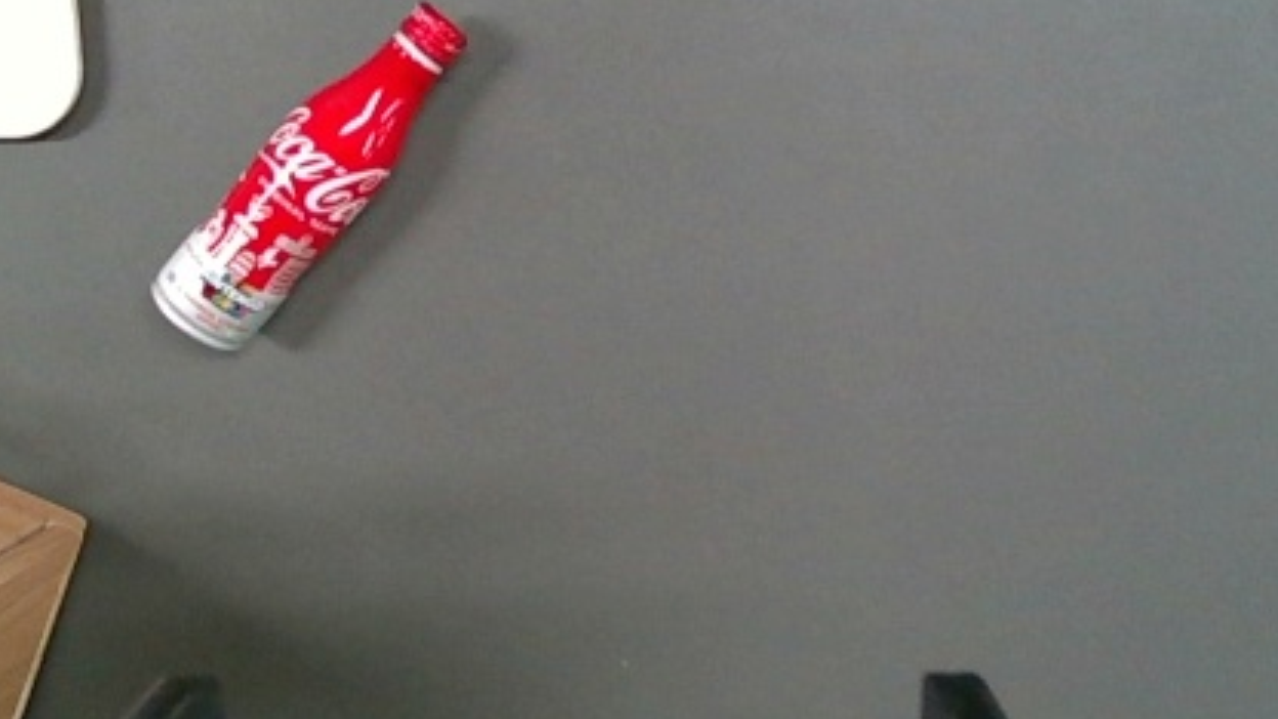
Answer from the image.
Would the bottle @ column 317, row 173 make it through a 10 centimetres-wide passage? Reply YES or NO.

YES

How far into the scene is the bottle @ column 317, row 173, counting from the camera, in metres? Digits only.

0.519

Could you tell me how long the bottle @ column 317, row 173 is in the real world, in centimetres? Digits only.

18.8

